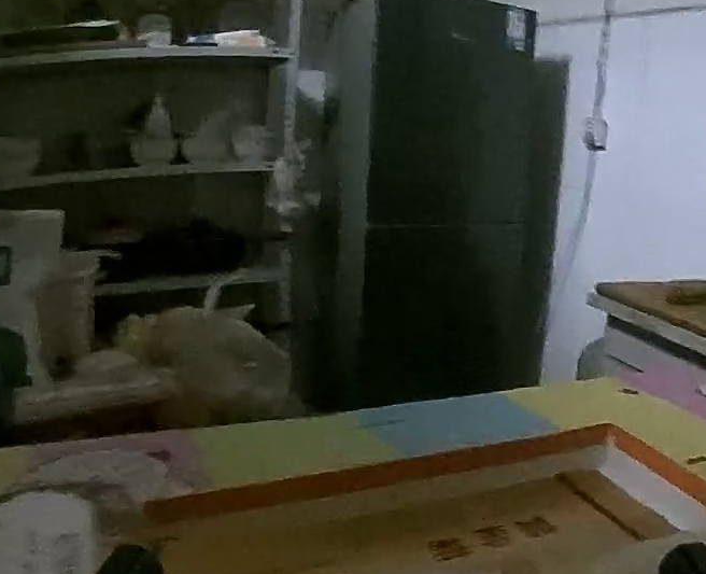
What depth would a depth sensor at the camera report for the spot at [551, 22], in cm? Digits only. 219
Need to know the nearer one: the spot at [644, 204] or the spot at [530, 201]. spot at [644, 204]
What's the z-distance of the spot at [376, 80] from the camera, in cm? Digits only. 186
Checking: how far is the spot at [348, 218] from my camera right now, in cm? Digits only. 207
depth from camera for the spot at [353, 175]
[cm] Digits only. 204
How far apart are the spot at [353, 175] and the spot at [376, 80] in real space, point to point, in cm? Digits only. 32
